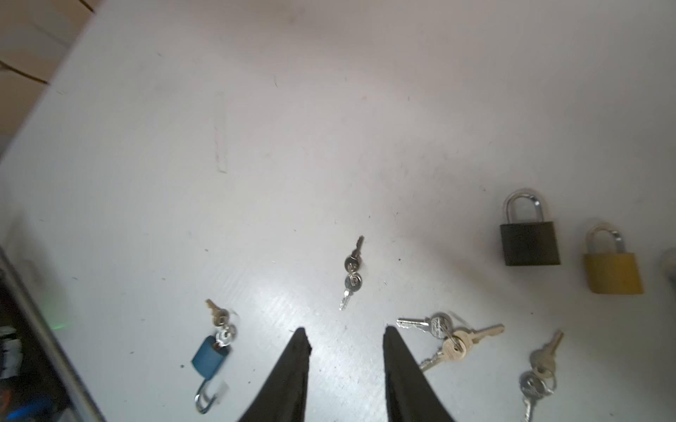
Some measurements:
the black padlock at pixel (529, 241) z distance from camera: 16.7 cm
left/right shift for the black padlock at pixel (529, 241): 13.0 cm right
